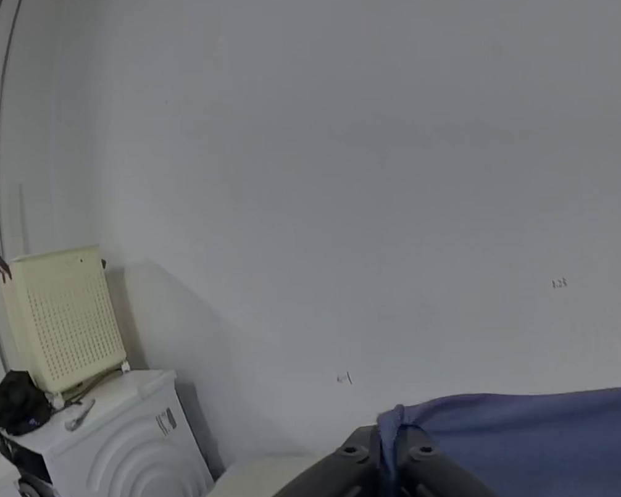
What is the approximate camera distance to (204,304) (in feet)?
3.955

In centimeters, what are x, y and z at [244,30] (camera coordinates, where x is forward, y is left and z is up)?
(104.9, 25.1, 72.9)

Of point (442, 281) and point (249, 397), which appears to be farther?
point (249, 397)

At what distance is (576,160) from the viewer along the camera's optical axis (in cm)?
69.5

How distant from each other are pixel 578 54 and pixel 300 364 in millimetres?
1222

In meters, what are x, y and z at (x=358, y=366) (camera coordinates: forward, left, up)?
(0.986, -0.133, -0.345)

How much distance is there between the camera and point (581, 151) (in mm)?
688

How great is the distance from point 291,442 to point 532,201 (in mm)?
1088

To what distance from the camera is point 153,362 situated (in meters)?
1.371

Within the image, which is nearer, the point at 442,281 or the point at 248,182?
the point at 442,281

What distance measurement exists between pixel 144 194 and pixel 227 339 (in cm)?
64.2

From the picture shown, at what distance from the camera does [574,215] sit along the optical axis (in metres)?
0.710

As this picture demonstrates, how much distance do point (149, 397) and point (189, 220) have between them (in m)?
0.605

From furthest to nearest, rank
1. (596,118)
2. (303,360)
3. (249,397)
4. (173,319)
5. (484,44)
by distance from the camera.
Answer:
(173,319), (249,397), (303,360), (484,44), (596,118)

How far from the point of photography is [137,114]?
128.1cm

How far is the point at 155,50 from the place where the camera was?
1.229 meters

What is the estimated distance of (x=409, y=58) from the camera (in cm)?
84.8

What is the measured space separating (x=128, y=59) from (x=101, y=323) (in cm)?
108.7

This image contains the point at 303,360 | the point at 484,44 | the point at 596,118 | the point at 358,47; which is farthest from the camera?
the point at 303,360

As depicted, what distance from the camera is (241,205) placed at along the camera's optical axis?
3.611 ft

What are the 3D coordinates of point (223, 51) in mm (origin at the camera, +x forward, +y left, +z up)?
(1088, 322, 671)

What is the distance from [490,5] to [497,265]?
0.734 meters

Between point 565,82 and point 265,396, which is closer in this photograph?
point 565,82
